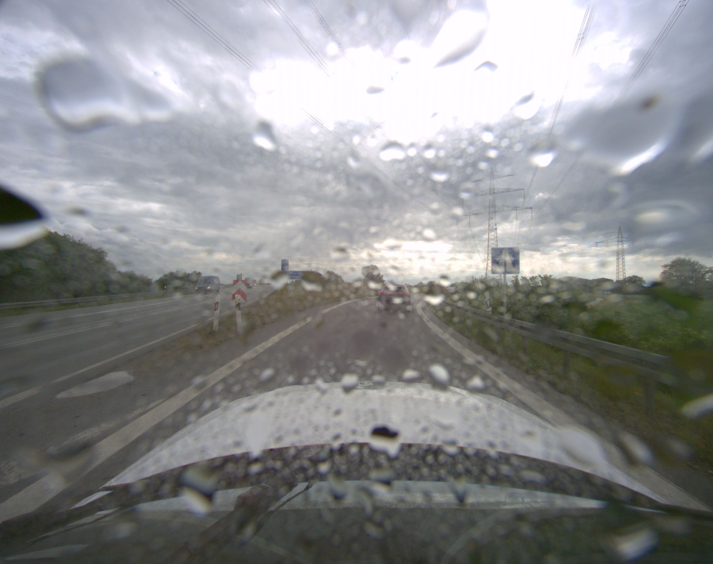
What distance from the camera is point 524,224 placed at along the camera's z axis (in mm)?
8176

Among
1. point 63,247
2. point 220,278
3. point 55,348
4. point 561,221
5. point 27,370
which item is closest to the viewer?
point 27,370

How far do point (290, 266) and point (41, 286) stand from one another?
2667cm

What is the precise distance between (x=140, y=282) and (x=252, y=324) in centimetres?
8325

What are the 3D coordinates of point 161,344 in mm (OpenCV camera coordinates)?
(-4670, 1468, 6232)

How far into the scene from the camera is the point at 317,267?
76.2 feet

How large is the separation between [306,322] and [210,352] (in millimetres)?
4158

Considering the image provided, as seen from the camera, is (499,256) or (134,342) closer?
(134,342)

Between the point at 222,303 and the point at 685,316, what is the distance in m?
65.3

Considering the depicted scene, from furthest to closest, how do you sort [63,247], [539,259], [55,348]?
[63,247] → [539,259] → [55,348]

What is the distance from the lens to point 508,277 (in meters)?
8.48

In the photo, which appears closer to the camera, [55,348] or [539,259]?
[55,348]

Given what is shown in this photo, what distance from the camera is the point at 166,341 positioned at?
6.82 meters

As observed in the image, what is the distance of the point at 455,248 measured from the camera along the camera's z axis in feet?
28.4

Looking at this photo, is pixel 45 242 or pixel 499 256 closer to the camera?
pixel 499 256

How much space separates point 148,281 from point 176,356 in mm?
87823

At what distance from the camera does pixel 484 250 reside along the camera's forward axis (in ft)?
28.7

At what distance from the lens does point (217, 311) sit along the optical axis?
8.32 meters

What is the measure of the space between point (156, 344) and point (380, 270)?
9660 millimetres

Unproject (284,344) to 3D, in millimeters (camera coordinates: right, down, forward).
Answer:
(-1845, 1509, 6345)

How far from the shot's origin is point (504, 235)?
858 cm

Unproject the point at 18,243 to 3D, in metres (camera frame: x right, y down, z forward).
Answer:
(-35.26, -3.76, 27.38)

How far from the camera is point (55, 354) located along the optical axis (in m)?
5.81
